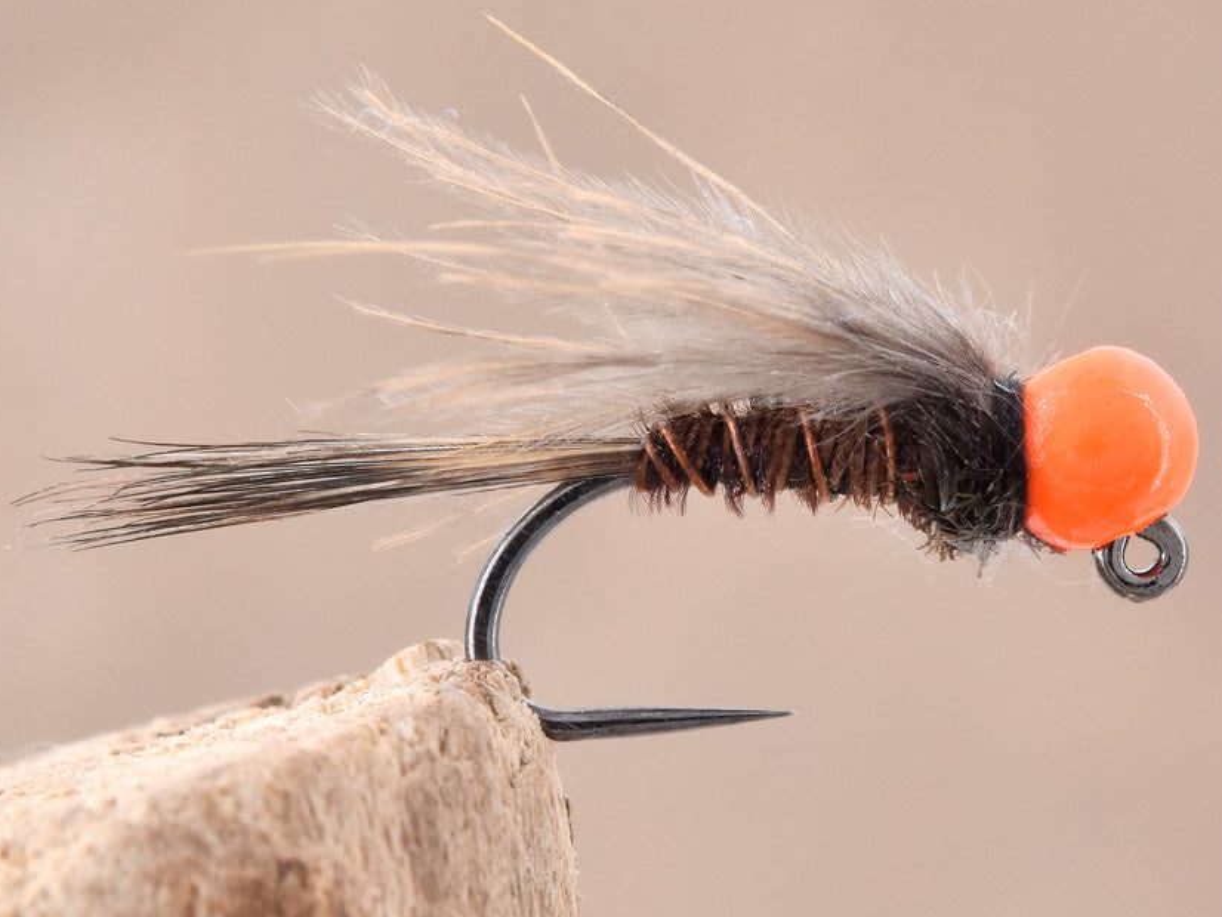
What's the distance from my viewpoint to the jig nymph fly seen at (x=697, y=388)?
Its depth is about 3.3 cm.

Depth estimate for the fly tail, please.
It's roughly 3.3 cm from the lens.

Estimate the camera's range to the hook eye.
I'd estimate 3.5 cm.

